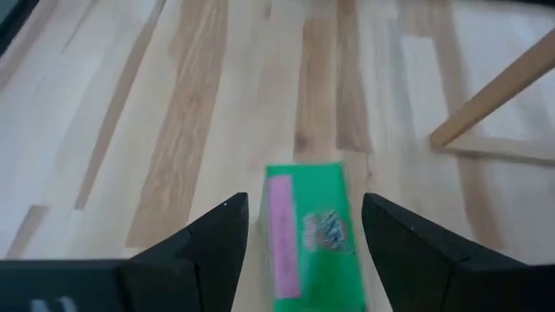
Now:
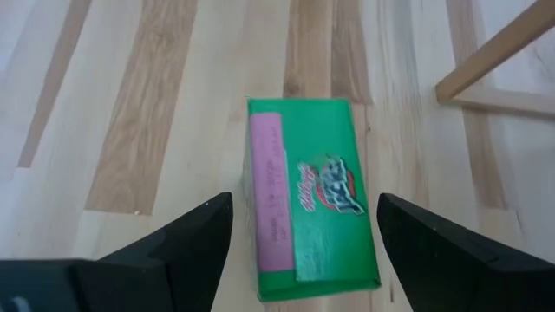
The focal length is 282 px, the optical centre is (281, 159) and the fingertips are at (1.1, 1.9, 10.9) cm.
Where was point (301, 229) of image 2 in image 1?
[306, 265]
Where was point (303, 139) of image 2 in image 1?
[308, 195]
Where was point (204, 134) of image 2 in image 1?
[226, 181]
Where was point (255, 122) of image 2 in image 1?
[271, 183]
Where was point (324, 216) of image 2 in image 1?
[323, 254]
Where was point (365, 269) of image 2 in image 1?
[355, 296]
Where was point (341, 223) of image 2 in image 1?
[336, 260]
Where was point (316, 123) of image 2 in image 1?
[319, 183]
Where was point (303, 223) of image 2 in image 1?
[306, 260]
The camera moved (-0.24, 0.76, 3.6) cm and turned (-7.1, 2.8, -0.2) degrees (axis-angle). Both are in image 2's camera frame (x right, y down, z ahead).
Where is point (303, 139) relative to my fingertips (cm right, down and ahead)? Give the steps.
In image 1: (308, 195)
Lens distortion: small
With the camera's turn undone = (308, 195) rotated by (7.1, -2.8, 0.2) degrees = (294, 160)
Disparity in y = 160 − 139 = 21 px
Pixels from centre = 160 − 159 = 1 px
Depth = (focal length × move down − pixels from centre × move ahead) ÷ disparity = (282 × 0.76 − 1 × 3.6) ÷ 21 = (214.32 − 3.6) ÷ 21 = 210.72 ÷ 21 = 10.0 cm
Right of the camera = (x − centre x) × depth ÷ focal length = (303 − 281) × 10.0 ÷ 282 = 0.8 cm
Down from the camera = (y − centre y) × depth ÷ focal length = (139 − 159) × 10.0 ÷ 282 = -0.7 cm
Offset = (right, down, depth) − fingertips = (0.8, -0.7, 10.0) − (1.1, 1.9, 10.9) = (-0.3, -2.6, -0.9) cm
Between the fingers? no
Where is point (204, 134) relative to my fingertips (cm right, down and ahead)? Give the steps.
In image 1: (226, 181)
Lens distortion: small
With the camera's turn undone = (226, 181) rotated by (7.1, -2.8, 0.2) degrees = (212, 146)
Disparity in y = 146 − 134 = 12 px
Pixels from centre = 146 − 159 = -13 px
Depth = (focal length × move down − pixels from centre × move ahead) ÷ disparity = (282 × 0.76 − (-13) × 3.6) ÷ 12 = (214.32 − (-46.8)) ÷ 12 = 261.12 ÷ 12 = 21.8 cm
Right of the camera = (x − centre x) × depth ÷ focal length = (204 − 281) × 21.8 ÷ 282 = -6.0 cm
Down from the camera = (y − centre y) × depth ÷ focal length = (134 − 159) × 21.8 ÷ 282 = -1.9 cm
Offset = (right, down, depth) − fingertips = (-6.0, -1.9, 21.8) − (1.1, 1.9, 10.9) = (-7.1, -3.8, 10.9) cm
Between the fingers? no
